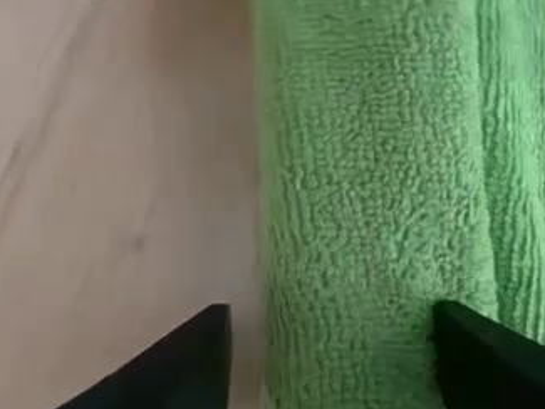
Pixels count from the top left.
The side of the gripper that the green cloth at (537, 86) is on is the right.
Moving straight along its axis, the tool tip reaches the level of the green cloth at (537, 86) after 42 millimeters.
